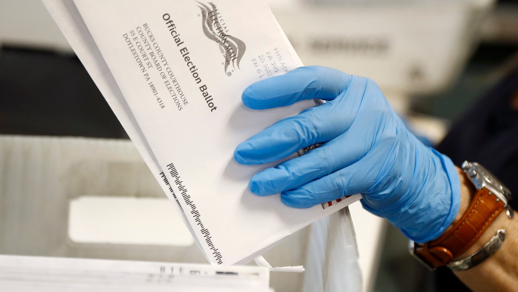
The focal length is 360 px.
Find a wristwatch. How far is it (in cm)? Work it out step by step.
Position in the image: (469, 225)
Endpoints: (433, 269), (500, 182)
Span in pixels = √((500 − 433)² + (269 − 182)²) = 110 px
Physical span ≈ 7.7 cm
Depth = focal length × physical span / span in pixels = 360 × 7.7 / 110 = 25.2 cm
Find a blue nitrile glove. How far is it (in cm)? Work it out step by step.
Position in the image: (349, 153)
Endpoints: (243, 97), (458, 209)
Span in pixels = √((458 − 243)² + (209 − 97)²) = 242 px
Physical span ≈ 15.0 cm
Depth = focal length × physical span / span in pixels = 360 × 15.0 / 242 = 22.3 cm
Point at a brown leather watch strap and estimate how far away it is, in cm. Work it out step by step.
Position in the image: (461, 231)
Endpoints: (426, 261), (497, 199)
Span in pixels = √((497 − 426)² + (261 − 199)²) = 94 px
Physical span ≈ 6.5 cm
Depth = focal length × physical span / span in pixels = 360 × 6.5 / 94 = 24.9 cm
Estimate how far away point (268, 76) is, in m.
0.210
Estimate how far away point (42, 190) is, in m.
0.280
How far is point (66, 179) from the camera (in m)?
0.284
